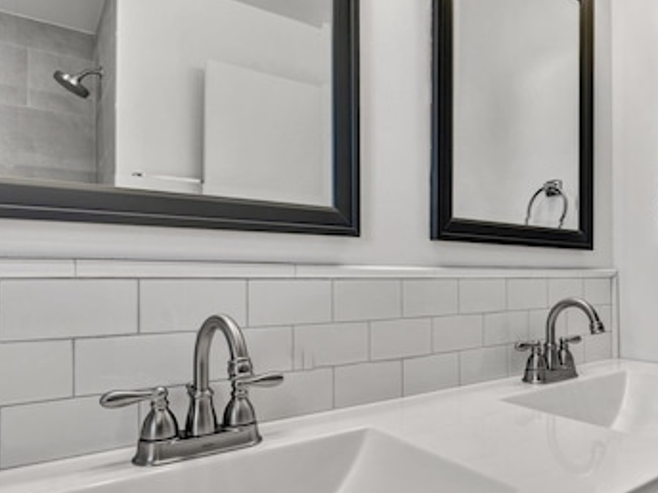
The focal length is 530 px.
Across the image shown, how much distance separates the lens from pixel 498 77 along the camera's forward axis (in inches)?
49.8

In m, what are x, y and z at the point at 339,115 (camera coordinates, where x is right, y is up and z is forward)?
(0.03, 0.24, 1.00)

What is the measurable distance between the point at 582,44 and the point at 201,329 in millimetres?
1285

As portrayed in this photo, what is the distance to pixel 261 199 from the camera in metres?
0.93

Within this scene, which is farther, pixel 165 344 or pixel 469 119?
pixel 469 119

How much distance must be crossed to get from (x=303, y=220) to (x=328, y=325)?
19cm

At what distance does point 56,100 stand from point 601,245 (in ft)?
4.35

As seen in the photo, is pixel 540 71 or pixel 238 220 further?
pixel 540 71

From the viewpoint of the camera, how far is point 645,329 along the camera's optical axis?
1370mm

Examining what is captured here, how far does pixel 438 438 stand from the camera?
0.77 m

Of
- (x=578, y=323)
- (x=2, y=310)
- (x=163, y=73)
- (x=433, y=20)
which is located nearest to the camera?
(x=2, y=310)

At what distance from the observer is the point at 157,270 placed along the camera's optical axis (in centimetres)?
81

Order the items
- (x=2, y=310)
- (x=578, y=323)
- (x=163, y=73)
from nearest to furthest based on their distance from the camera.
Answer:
1. (x=2, y=310)
2. (x=163, y=73)
3. (x=578, y=323)

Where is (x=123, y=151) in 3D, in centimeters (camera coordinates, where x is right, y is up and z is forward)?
(-29, 14, 83)

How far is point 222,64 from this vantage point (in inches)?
36.3

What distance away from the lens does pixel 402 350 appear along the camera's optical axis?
103 cm

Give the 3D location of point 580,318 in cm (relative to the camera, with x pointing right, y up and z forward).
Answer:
(67, -19, 134)

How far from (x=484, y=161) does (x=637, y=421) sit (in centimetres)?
71

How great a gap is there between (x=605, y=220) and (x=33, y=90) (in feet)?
4.49

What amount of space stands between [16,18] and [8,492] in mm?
592

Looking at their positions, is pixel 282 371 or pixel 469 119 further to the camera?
pixel 469 119

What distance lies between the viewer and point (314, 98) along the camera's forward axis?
1.00m

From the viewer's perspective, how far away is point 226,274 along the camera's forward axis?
0.86 meters
